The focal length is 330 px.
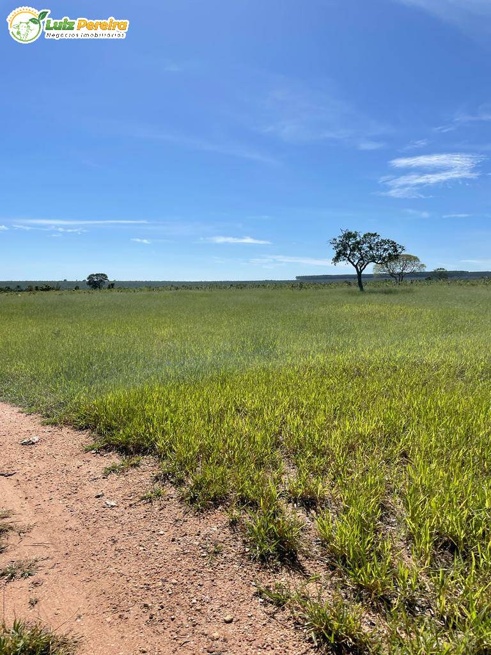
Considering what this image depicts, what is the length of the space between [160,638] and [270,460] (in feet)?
7.54

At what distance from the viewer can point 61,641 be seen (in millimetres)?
2373

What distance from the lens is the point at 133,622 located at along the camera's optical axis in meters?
2.55

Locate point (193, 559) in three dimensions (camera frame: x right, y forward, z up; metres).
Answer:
(-0.50, 3.12, -2.22)

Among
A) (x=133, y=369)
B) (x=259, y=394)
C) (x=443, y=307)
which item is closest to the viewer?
(x=259, y=394)

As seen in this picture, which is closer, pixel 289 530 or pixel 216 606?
pixel 216 606

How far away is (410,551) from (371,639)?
987 mm

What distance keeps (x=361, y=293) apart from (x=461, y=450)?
46.8 m

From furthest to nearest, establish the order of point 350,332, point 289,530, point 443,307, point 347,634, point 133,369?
point 443,307, point 350,332, point 133,369, point 289,530, point 347,634

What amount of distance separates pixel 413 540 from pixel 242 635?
1.80 m

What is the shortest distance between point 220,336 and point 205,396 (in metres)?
8.27

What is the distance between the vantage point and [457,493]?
3.57 m

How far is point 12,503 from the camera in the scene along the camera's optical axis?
160 inches

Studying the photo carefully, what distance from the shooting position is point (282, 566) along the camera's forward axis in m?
2.95

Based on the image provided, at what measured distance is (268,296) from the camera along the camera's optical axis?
4503cm

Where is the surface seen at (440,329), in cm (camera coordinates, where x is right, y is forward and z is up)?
(970, 1617, -8)

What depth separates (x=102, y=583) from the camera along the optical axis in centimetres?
291

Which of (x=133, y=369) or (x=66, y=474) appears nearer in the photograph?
(x=66, y=474)

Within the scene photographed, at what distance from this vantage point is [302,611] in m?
2.53

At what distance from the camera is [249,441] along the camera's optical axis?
4.85 meters

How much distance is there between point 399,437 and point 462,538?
207 centimetres

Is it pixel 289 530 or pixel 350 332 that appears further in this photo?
pixel 350 332

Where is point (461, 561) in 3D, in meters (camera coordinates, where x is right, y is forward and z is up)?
(1.84, 2.78, -2.00)
